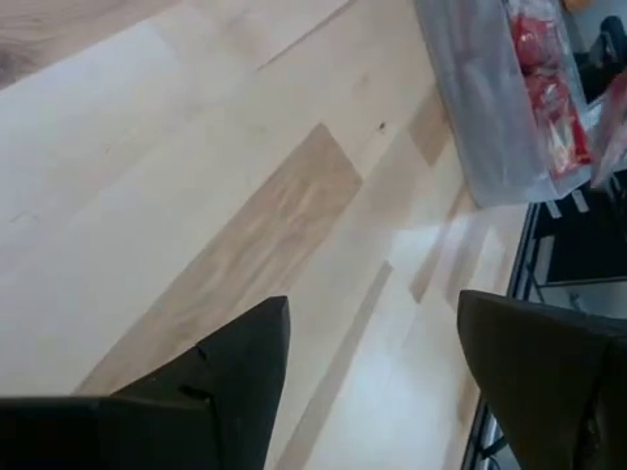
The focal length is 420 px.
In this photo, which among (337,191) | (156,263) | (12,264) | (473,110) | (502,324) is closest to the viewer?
(502,324)

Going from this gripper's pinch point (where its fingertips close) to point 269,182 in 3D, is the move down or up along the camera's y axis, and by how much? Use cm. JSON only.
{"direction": "up", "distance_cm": 4.6}

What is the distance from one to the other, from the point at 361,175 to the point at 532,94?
210mm

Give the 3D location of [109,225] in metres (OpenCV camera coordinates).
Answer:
(-0.071, -0.003, 0.149)

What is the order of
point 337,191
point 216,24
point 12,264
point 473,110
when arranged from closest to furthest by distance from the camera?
point 12,264 → point 216,24 → point 337,191 → point 473,110

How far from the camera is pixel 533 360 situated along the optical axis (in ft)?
0.231

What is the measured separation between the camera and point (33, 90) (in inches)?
5.53

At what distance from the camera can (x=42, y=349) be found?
0.130 m

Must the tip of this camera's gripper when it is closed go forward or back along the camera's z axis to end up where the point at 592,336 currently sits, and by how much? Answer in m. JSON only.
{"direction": "back", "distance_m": 0.047}

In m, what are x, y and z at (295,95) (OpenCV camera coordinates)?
(-0.009, -0.076, 0.232)

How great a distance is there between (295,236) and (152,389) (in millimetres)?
156

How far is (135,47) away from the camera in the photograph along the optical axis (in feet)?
0.556

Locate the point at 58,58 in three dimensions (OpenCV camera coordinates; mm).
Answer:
(-87, -61, 148)

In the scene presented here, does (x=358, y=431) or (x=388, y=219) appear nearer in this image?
(x=358, y=431)

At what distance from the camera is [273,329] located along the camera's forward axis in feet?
0.295

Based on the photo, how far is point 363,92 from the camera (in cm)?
27.7

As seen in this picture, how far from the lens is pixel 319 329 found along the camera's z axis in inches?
8.58

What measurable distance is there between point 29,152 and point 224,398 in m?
0.116

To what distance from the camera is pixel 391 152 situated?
11.46 inches

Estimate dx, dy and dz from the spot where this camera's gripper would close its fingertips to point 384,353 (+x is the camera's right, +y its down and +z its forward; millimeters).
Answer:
(28, 52, 145)

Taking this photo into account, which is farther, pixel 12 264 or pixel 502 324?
pixel 12 264

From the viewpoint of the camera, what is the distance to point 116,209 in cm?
15.2

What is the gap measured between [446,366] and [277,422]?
0.520 ft

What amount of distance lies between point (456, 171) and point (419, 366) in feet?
0.564

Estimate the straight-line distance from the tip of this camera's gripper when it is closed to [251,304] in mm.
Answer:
91

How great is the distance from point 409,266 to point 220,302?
5.97 inches

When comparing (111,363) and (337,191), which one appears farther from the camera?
(337,191)
